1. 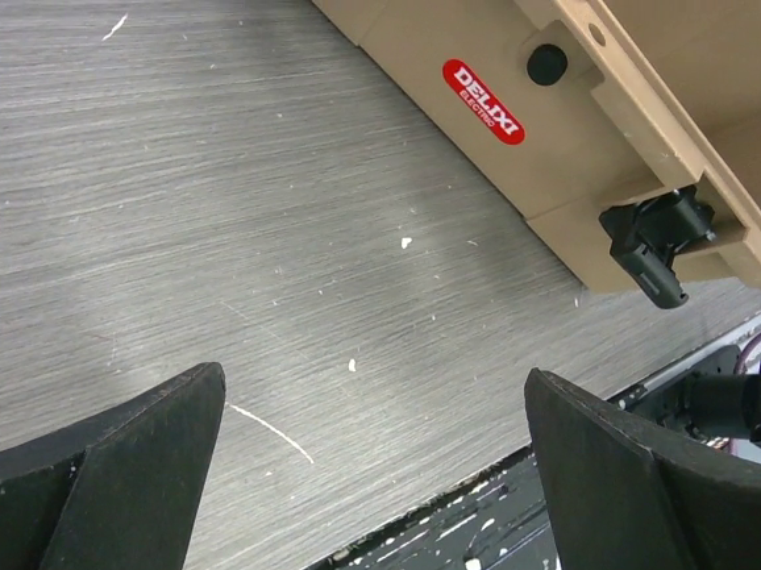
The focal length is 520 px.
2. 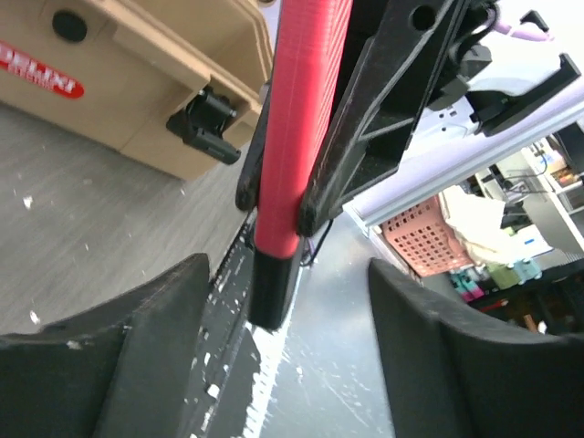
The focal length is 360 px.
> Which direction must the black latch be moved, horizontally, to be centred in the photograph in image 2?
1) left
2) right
2
